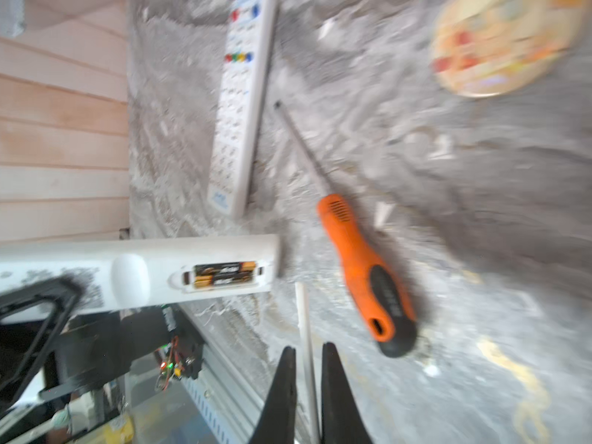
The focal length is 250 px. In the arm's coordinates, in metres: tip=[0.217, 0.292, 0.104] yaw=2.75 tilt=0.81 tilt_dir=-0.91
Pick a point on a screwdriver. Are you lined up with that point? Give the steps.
Screwdriver: at (376, 290)
Going straight down, the gripper lands at: (374, 305)
Offset right in the image ≈ 0.000 m
Offset up in the image ≈ 0.006 m
Image right, in the arm's axes = (cos(yaw), sin(yaw)) = (cos(2.75), sin(2.75)) = (-0.924, 0.382)
Image up, in the arm's axes = (-sin(yaw), cos(yaw)) = (-0.382, -0.924)
Move = offset right * image right + offset up * image up = 0.000 * (-0.924, 0.382) + 0.006 * (-0.382, -0.924) = (-0.002, -0.006) m
Goal = tip + move = (0.217, 0.292) + (-0.002, -0.006) = (0.215, 0.286) m
Distance to move = sqrt((-0.002)^2 + (-0.006)^2) = 0.006 m
Lined up (within 0.02 m)? 0.006 < 0.02, so yes
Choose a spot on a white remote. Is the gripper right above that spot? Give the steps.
White remote: at (245, 54)
Going straight down, the gripper lands at: (374, 305)
Offset right in the image ≈ -0.124 m
Offset up in the image ≈ 0.167 m
Image right, in the arm's axes = (cos(yaw), sin(yaw)) = (cos(2.75), sin(2.75)) = (-0.924, 0.382)
Image up, in the arm's axes = (-sin(yaw), cos(yaw)) = (-0.382, -0.924)
Move = offset right * image right + offset up * image up = -0.124 * (-0.924, 0.382) + 0.167 * (-0.382, -0.924) = (0.051, -0.202) m
Goal = tip + move = (0.217, 0.292) + (0.051, -0.202) = (0.268, 0.090) m
Distance to move = sqrt(0.051^2 + (-0.202)^2) = 0.208 m
Lined up (within 0.02 m)? 0.208 >= 0.02, so no
